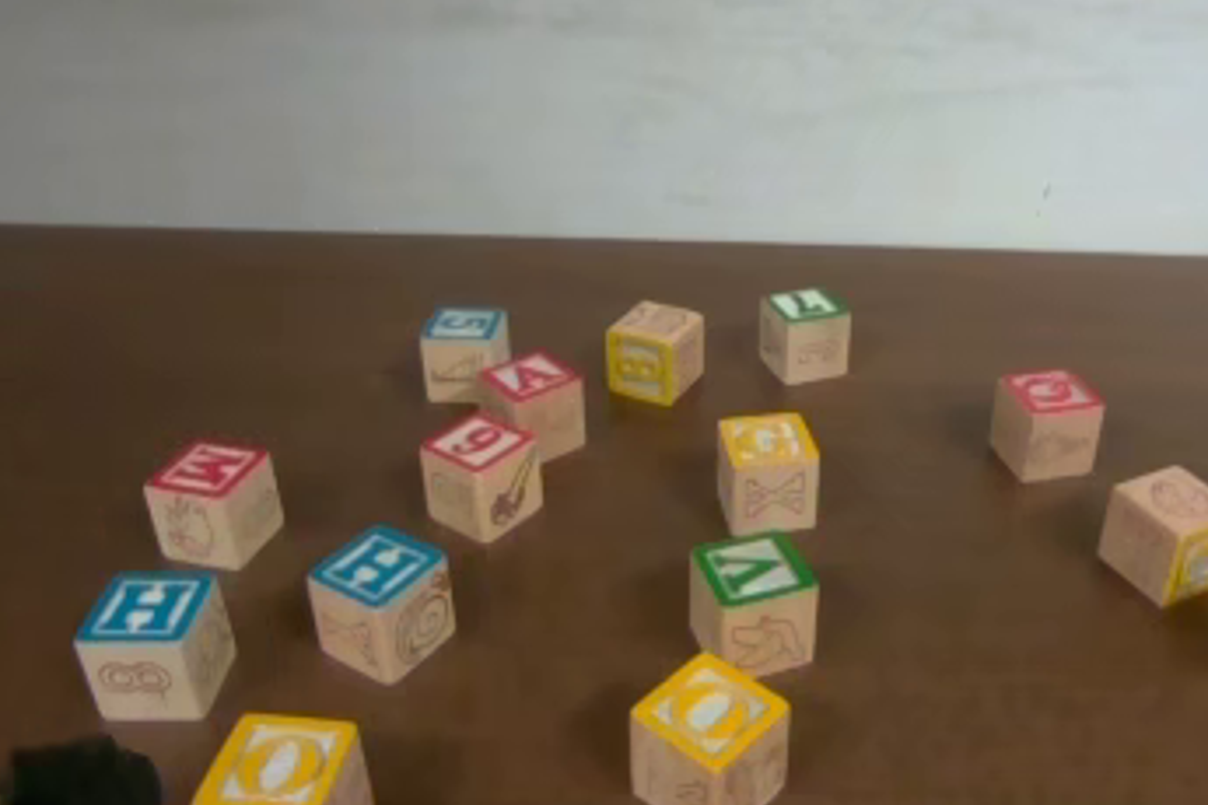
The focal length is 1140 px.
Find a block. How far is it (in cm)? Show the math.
Pixel: (712, 750)
Edge pixels: (641, 696), (775, 797)
Size in pixels = √((775 − 641)² + (797 − 696)²) = 168 px
Real size ≈ 4.5 cm
Depth = focal length × real size ÷ size in pixels = 1140 × 4.5 ÷ 168 = 30.5 cm
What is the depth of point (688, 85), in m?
0.600
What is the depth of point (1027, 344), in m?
0.536
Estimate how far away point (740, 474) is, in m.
0.397
